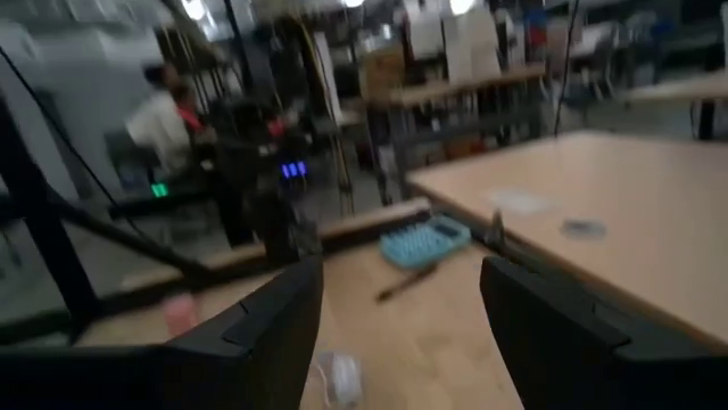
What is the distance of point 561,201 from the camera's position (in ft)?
2.64

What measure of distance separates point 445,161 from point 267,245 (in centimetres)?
214.2

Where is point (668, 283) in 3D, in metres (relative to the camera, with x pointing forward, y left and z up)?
(0.484, -0.399, -0.101)

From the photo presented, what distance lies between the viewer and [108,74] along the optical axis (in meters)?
4.17

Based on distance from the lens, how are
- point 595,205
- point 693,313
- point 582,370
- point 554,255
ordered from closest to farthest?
point 582,370
point 693,313
point 554,255
point 595,205

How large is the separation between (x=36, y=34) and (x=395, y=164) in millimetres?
4194

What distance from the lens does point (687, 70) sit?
3.33 meters

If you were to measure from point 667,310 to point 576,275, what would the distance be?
4.66 inches

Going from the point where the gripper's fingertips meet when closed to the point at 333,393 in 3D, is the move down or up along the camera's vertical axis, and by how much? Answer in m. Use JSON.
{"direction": "down", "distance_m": 0.193}

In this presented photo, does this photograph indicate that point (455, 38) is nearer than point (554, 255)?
No

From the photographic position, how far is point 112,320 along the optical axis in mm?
671

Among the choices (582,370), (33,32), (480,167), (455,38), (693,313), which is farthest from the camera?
(33,32)

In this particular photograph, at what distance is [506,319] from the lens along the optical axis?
8.9 centimetres

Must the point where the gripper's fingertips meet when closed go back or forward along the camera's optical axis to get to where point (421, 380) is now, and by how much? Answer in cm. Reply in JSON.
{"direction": "forward", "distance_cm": 29.9}

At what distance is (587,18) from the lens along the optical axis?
14.047 ft

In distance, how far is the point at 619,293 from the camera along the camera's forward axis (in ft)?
1.59

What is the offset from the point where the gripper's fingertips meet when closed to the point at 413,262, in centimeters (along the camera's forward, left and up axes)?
(53.3, -7.1, -7.9)

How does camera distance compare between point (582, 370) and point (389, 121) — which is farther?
point (389, 121)

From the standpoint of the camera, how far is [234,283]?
0.72 metres

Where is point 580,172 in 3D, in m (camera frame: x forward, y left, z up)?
(0.949, -0.553, 0.087)

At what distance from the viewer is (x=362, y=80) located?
8.282 ft

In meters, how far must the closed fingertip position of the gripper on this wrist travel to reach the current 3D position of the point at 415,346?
0.39

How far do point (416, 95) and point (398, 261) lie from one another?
1.98 metres

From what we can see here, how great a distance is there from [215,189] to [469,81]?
1.88 metres

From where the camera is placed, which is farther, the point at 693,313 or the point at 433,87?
the point at 433,87

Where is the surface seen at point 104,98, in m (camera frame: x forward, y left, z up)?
(4.217, 3.028, 1.243)

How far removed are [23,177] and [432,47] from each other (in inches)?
104.79
